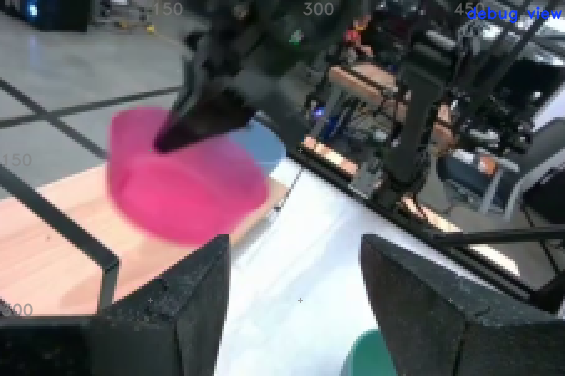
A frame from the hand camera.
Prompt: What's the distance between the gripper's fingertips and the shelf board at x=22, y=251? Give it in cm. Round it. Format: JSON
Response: {"estimate_cm": 30}

